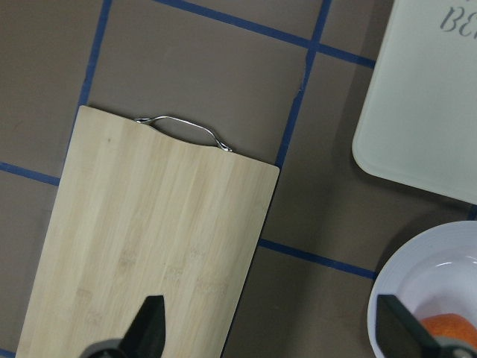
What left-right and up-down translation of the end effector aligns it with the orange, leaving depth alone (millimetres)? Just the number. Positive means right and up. [237, -141]
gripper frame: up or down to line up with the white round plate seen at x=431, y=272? down
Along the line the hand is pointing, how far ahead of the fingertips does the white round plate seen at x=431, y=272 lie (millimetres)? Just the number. 252
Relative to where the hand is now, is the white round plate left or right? right
